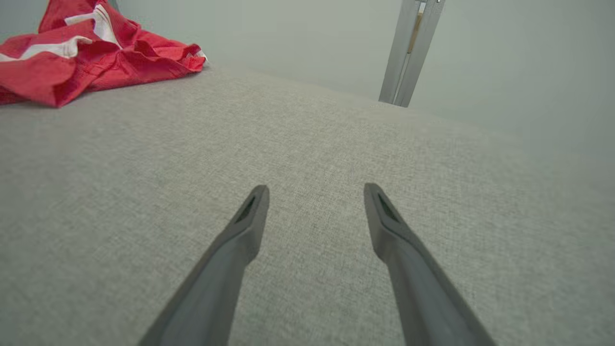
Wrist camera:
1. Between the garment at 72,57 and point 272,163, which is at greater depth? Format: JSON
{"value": "garment at 72,57"}
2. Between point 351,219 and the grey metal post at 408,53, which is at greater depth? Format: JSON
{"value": "grey metal post at 408,53"}
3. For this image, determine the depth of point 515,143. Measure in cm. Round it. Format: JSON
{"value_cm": 24}
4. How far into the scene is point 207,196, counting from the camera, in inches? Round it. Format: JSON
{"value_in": 6}
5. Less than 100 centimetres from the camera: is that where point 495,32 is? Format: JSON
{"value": true}
